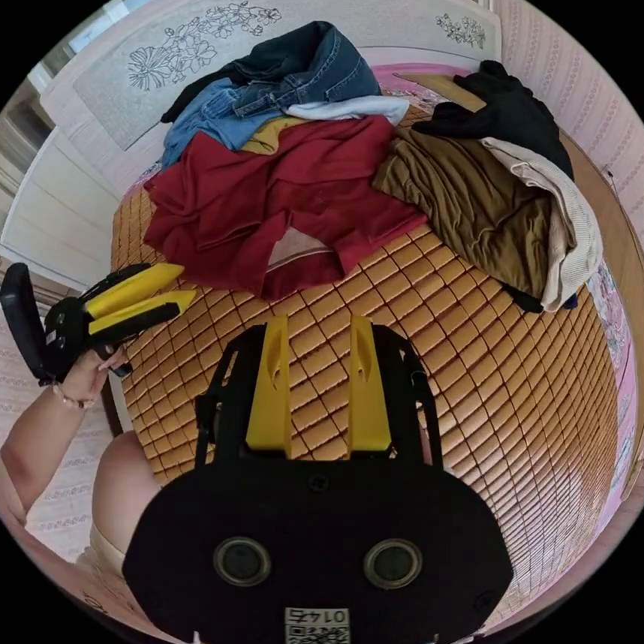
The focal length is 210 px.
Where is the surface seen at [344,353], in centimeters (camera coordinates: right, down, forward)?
(2.6, 3.6, 23.3)

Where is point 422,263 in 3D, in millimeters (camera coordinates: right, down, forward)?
(126, -72, 239)

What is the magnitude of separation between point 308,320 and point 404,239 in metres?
0.160

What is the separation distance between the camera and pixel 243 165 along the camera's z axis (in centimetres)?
26.1

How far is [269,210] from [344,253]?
13.6cm

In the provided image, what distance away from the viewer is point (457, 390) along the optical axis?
0.675ft

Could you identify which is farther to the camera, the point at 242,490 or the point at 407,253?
the point at 407,253

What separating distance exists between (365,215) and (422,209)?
8.0 cm

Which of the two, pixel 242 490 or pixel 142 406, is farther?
pixel 142 406

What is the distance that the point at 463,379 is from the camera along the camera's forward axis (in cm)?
20.7

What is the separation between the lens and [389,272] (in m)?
0.243

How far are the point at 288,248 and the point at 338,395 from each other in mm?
194

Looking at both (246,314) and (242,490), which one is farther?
(246,314)

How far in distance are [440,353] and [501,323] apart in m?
0.099

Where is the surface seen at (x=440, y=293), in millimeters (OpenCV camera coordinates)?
(143, -33, 230)

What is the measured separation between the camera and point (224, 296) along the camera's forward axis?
26.5cm

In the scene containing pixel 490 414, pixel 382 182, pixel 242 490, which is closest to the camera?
pixel 242 490

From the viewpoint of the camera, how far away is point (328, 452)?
21.0 centimetres

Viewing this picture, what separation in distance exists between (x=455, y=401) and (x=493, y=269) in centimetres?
17.1

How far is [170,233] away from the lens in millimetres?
283

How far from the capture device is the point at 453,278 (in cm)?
23.1

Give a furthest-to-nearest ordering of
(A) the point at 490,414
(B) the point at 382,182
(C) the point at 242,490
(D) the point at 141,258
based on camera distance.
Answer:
(D) the point at 141,258 → (B) the point at 382,182 → (A) the point at 490,414 → (C) the point at 242,490

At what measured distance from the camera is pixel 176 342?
26.2cm
